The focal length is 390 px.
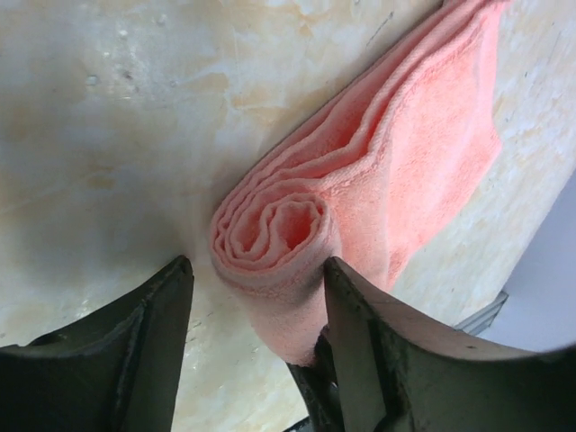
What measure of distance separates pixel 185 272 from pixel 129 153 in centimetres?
4.4

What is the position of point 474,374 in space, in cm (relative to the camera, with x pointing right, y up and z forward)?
(2.3, -1.9, 4.9)

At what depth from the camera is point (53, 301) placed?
0.117 m

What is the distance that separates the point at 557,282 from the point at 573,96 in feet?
1.360

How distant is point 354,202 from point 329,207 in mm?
14

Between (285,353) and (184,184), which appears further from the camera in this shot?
(285,353)

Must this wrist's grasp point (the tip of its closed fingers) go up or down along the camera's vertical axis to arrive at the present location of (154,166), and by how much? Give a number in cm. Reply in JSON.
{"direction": "up", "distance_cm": 3.5}

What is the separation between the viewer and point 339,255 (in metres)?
0.153

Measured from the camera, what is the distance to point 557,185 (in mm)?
588

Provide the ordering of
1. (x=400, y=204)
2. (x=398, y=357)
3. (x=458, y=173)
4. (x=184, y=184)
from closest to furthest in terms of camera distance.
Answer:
(x=398, y=357), (x=184, y=184), (x=400, y=204), (x=458, y=173)

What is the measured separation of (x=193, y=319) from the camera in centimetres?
16.9

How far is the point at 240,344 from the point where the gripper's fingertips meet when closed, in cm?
7.5

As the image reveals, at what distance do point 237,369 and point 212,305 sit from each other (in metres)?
0.061

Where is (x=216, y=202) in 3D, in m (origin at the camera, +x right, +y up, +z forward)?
(-0.027, 0.005, 0.146)

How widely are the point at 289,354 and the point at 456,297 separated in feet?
1.242

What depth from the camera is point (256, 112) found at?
139 mm

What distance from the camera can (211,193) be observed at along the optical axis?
0.142 meters

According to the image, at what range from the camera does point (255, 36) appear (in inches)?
4.90

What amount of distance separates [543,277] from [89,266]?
795 mm

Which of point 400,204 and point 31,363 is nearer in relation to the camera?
point 31,363

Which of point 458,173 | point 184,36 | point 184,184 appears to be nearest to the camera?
point 184,36

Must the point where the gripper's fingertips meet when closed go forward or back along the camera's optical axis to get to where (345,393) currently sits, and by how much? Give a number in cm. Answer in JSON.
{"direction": "back", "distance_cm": 3.2}

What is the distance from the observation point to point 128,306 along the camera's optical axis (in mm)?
92

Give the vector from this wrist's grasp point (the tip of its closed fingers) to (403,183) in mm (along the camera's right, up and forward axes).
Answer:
(70, 36, 53)

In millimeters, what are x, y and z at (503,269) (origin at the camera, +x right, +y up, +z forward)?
(326, -81, 616)

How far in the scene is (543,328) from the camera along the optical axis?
728 millimetres

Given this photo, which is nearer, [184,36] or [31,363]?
[31,363]
